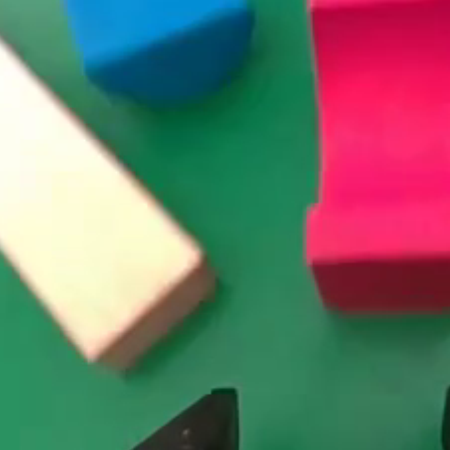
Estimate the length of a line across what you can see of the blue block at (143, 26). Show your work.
Actual size ≈ 4.1 cm
Edge pixels: (69, 33), (252, 16)
Apparent size = sqrt((252 - 69)^2 + (33 - 16)^2) = 184 px
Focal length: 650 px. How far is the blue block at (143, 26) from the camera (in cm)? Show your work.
Depth = focal length * actual size / apparent size = 650 * 4.1 / 184 = 14.5 cm
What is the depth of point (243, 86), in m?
0.16
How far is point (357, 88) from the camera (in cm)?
12.4
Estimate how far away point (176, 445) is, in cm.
8.1
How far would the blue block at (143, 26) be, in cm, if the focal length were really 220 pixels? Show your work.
Depth = focal length * actual size / apparent size = 220 * 4.1 / 184 = 4.9 cm
